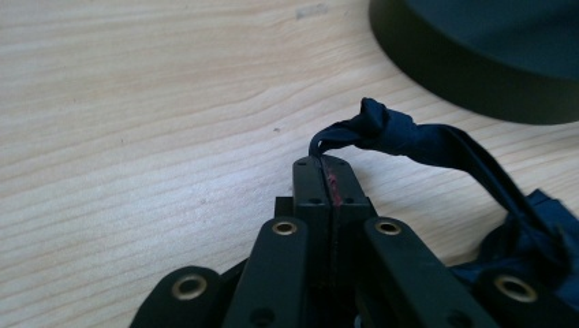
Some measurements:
How long would a straight line from the surface at x=150, y=122 to the bunched cloth @ x=538, y=239 be? I need it in millimeters. Leave out the unit. -> 154
How long would a straight line from the surface at x=62, y=284 to the surface at x=471, y=254 be? I need it in millimeters. Leave out the unit. -> 146
How long would a straight line from the surface at x=33, y=85 to the surface at x=395, y=52 be? I need it in millimeters. Leave out the unit. -> 187
How long would a straight line from the surface at x=527, y=105 to the surface at x=153, y=34 be? I need it in millimeters. Leave out the unit. -> 196
From the camera, how far is the bunched cloth @ x=538, y=239? I need it in millimeters. Leave out the unit. -> 86
